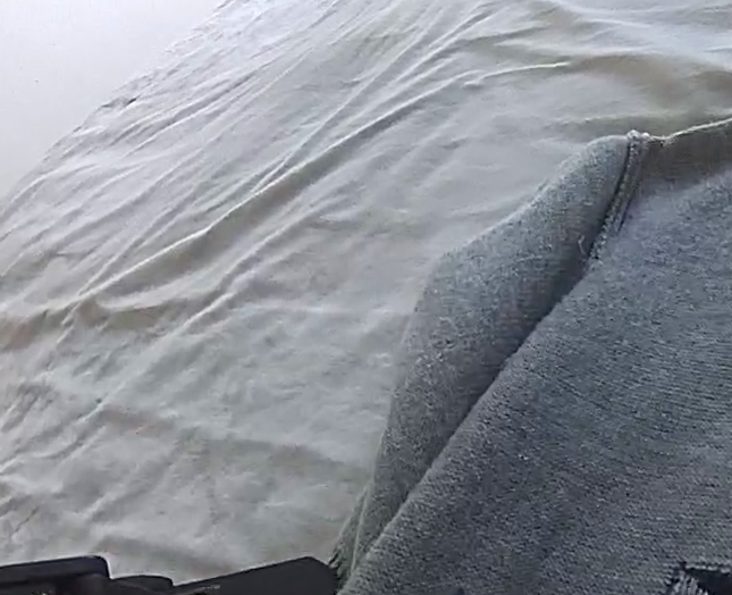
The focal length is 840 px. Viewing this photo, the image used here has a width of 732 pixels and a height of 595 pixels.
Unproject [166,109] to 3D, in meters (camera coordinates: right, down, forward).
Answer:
(-0.204, -0.188, 0.821)

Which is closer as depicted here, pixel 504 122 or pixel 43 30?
pixel 504 122

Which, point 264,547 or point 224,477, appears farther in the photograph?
point 224,477

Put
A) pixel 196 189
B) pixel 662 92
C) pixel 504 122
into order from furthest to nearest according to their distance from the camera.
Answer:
pixel 196 189 > pixel 504 122 > pixel 662 92

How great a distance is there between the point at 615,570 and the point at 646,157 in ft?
0.570

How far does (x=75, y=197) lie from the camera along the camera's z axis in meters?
0.755

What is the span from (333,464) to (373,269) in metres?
0.108

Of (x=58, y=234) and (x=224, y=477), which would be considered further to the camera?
(x=58, y=234)

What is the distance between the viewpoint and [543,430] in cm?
23.2

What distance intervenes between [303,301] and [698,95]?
7.53 inches

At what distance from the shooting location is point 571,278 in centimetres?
27.9

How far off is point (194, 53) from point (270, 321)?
67.4 centimetres

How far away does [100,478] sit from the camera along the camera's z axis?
0.363 meters

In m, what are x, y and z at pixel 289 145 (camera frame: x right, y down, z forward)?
(-0.051, -0.097, 0.539)

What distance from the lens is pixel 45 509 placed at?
14.66 inches

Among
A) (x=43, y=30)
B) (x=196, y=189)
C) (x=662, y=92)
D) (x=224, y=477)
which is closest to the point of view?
(x=224, y=477)

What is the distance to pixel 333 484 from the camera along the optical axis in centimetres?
26.9

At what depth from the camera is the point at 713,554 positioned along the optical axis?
0.175m

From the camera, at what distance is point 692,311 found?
9.37 inches

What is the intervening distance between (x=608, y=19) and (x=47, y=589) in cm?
39.9

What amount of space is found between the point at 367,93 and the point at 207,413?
26.5 centimetres

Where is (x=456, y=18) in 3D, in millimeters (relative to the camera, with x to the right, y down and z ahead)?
(56, -196, 571)

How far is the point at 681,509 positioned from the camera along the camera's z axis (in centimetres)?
19.0
